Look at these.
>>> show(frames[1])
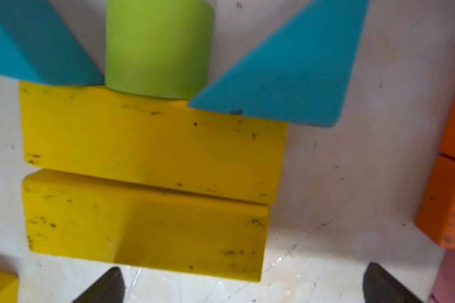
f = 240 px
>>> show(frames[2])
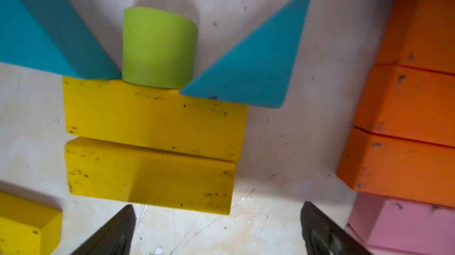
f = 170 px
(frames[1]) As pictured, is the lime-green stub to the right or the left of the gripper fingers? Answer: left
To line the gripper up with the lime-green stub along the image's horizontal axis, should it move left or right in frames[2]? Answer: left
